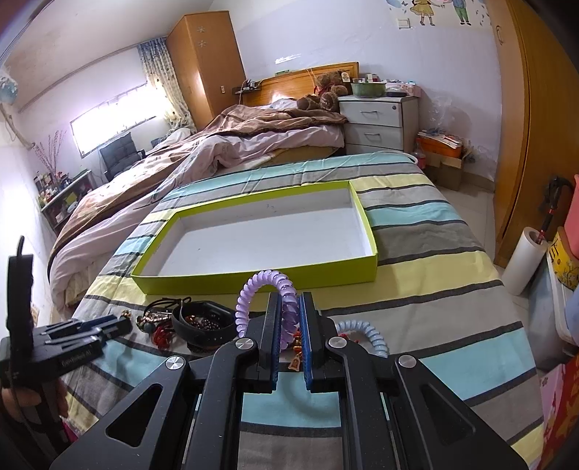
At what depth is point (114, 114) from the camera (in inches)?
73.93

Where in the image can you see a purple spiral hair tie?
(249,294)

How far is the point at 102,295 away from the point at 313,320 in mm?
339

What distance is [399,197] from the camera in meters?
0.299

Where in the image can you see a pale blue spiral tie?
[370,334]

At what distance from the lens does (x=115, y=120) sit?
6.281ft

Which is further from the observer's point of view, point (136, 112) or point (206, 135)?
point (136, 112)

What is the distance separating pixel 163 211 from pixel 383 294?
45.3 cm

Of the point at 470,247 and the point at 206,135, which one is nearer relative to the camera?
the point at 470,247

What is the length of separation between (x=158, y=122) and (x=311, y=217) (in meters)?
3.034

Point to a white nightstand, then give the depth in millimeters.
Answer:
[377,121], 1078 millimeters

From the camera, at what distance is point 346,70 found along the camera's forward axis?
4.300 feet

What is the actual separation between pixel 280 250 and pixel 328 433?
0.195m

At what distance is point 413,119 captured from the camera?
1.109m

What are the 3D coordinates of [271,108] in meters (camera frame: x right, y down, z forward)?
(-0.156, -1.112, 1.756)

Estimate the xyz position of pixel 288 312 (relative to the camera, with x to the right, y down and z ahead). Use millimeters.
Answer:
(0, 42, 116)

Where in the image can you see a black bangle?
(202, 322)

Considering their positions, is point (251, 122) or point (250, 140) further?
point (251, 122)

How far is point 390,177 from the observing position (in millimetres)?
351

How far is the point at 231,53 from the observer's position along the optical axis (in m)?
1.906

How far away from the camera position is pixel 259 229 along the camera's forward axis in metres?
0.298
